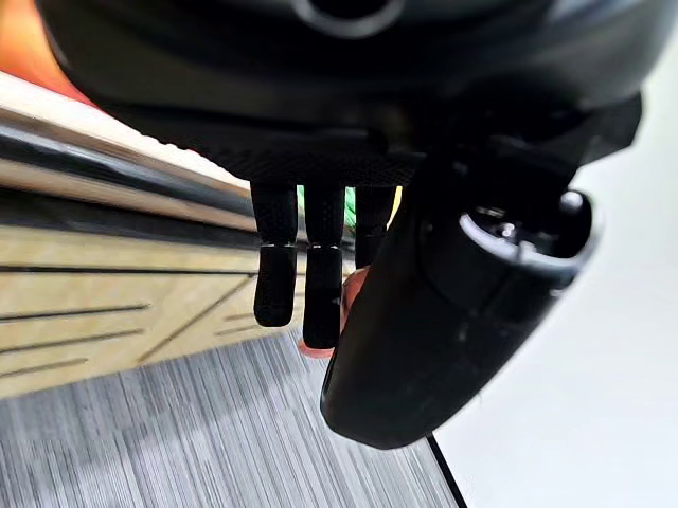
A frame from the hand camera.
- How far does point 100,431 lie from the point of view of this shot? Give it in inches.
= 23.8
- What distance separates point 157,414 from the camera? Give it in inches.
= 27.7
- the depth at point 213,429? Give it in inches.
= 31.1
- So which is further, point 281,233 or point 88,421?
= point 88,421
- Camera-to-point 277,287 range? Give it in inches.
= 5.6
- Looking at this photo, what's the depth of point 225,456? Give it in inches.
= 30.8
